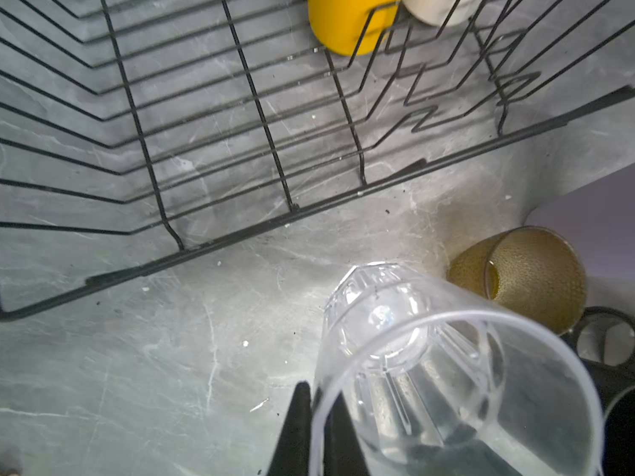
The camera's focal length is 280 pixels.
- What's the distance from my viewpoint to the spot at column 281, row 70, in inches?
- 11.3 inches
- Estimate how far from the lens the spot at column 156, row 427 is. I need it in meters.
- 0.252 meters
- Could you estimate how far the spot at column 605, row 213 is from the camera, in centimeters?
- 18.7 centimeters
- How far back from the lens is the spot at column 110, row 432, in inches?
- 9.9 inches
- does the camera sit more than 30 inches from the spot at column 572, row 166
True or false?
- false
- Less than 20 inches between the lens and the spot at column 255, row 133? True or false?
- true
